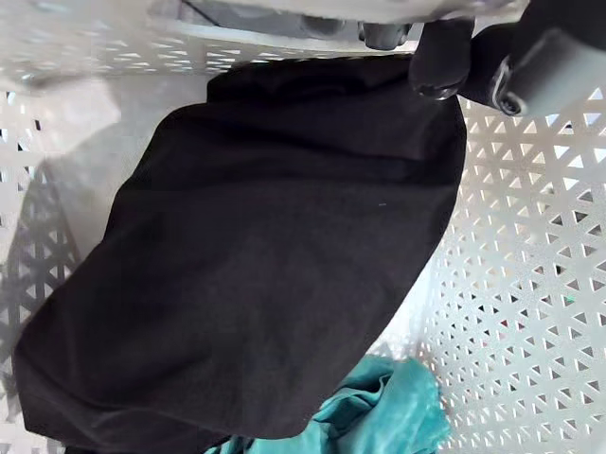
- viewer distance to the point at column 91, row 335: 0.071 m.
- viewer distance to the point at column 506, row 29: 0.039 m.
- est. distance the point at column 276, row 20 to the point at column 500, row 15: 0.039 m.
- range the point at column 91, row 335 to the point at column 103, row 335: 0.003 m.
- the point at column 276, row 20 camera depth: 0.057 m.
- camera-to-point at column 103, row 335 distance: 0.071 m.
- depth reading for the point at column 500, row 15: 0.041 m.
